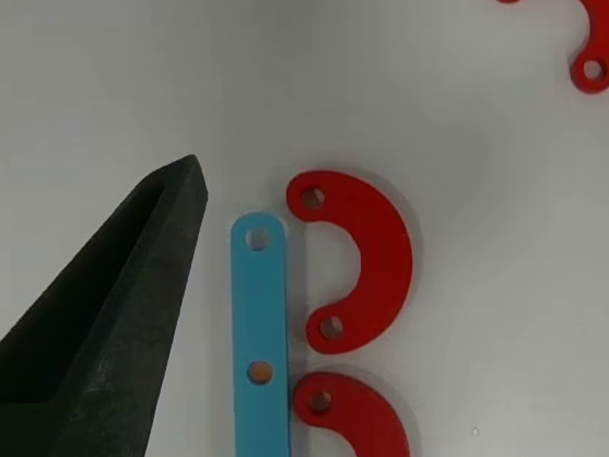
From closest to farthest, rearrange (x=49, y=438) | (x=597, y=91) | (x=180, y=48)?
(x=49, y=438), (x=597, y=91), (x=180, y=48)

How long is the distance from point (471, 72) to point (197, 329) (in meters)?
0.149

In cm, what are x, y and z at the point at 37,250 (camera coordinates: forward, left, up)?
(29.4, 10.1, -0.8)

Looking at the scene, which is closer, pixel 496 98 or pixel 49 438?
pixel 49 438

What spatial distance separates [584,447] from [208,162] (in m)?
0.188

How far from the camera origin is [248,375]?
27.6cm

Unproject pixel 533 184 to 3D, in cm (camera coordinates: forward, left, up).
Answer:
(27.4, -9.2, 1.8)

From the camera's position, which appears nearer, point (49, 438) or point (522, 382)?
point (49, 438)

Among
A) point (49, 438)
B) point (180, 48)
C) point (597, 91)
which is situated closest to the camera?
point (49, 438)

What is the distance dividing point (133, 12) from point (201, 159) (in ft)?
0.213

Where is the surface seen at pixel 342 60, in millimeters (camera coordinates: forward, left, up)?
(283, -16, 68)

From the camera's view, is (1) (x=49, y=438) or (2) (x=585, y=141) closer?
(1) (x=49, y=438)

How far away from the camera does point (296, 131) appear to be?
0.285 meters

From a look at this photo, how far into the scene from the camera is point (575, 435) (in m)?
0.270

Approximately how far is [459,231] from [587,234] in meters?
0.052

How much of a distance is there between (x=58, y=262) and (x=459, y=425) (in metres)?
0.169

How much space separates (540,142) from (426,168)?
0.156 feet

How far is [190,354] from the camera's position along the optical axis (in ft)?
0.940

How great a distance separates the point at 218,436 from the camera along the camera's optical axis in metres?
0.285

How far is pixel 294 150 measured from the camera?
0.284m

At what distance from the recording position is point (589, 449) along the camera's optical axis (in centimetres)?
26.9

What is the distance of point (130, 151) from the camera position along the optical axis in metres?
0.291

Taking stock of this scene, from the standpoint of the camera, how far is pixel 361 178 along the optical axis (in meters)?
0.281
